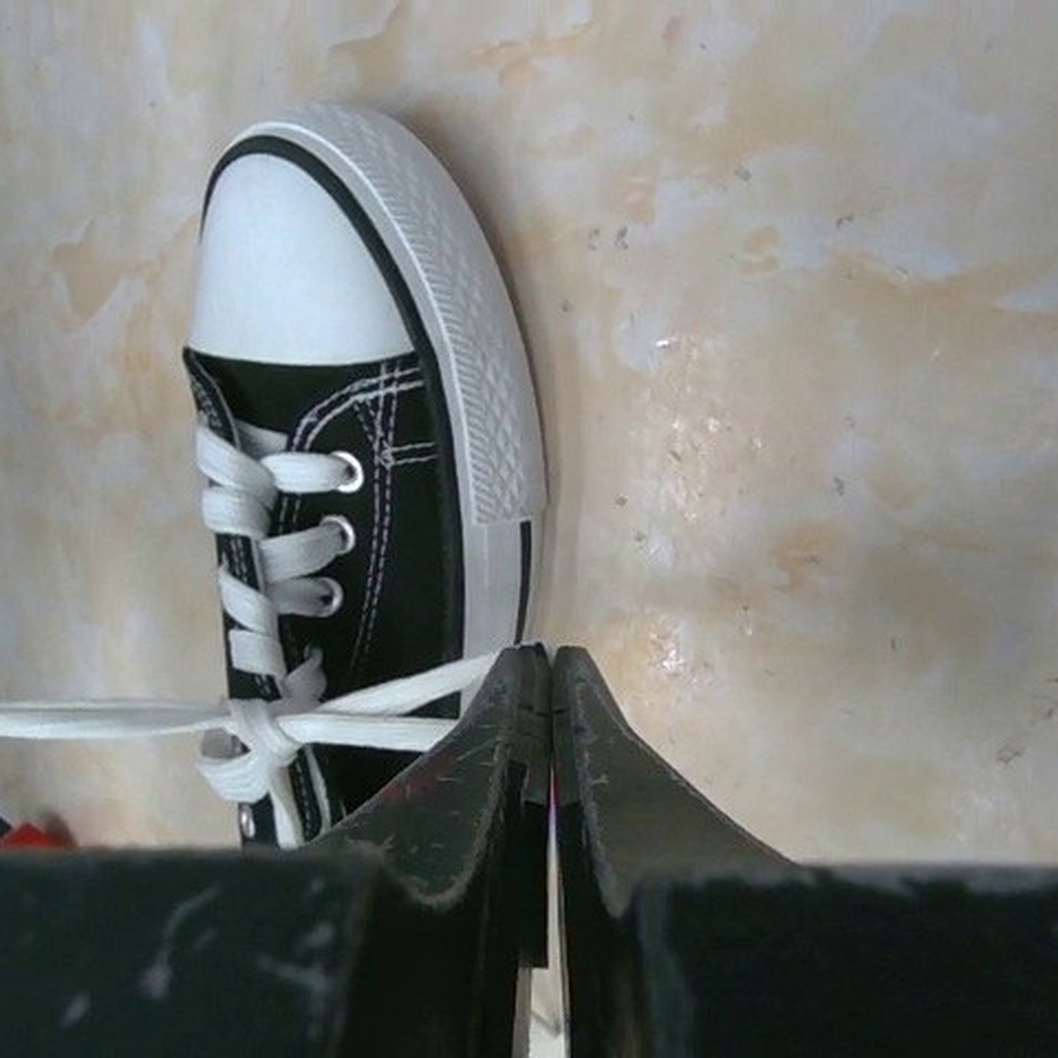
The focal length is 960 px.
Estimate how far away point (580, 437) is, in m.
0.208
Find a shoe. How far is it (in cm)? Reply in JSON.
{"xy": [371, 435], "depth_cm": 20.1}
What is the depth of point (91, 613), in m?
0.348
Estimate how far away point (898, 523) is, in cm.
17.1
